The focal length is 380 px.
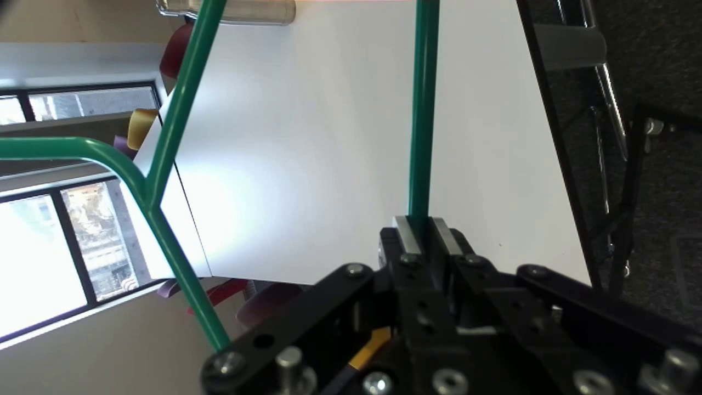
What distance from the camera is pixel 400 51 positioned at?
57.9cm

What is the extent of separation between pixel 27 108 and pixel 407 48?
2913 mm

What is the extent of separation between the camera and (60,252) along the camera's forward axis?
2.653 meters

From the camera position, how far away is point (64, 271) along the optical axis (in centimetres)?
266.8

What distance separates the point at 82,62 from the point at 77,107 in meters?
0.449

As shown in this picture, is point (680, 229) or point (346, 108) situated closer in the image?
point (346, 108)

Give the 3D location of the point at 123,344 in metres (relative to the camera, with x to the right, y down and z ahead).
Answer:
(-1.543, 1.023, 2.609)

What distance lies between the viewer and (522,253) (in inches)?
20.17

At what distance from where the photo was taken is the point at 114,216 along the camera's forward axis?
2879 millimetres

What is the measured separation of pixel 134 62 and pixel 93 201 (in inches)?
42.08

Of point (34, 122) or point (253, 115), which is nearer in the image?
point (253, 115)

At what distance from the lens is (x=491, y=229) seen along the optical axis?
539mm

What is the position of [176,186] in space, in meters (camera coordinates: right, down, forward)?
(-0.761, -0.046, 1.697)

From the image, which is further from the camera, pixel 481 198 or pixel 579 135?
pixel 579 135

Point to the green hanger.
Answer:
[424, 110]

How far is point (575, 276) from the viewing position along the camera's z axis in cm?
46.8

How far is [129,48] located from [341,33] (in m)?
2.278

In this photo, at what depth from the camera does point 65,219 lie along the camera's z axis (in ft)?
8.752
